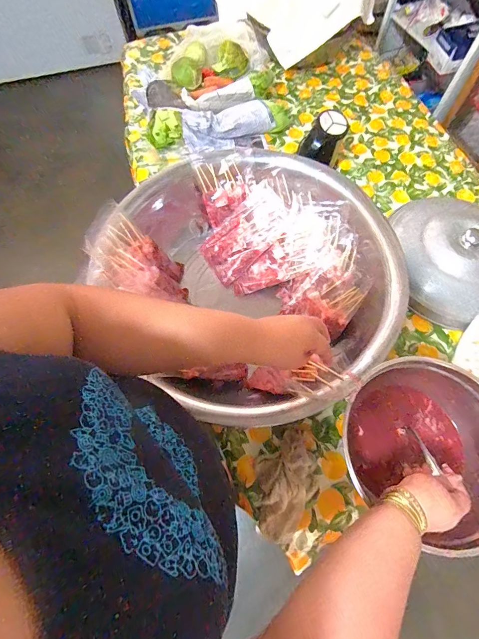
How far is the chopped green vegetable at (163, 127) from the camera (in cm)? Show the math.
Endpoints: (165, 109), (165, 149)
Real span ≈ 11.6 cm
Span in pixels = 149 − 109 = 40 px
Focal length ≈ 330 px
Distance from the camera = focal length × real span ÷ span in pixels = 330 × 11.6 ÷ 40 = 95.7 cm
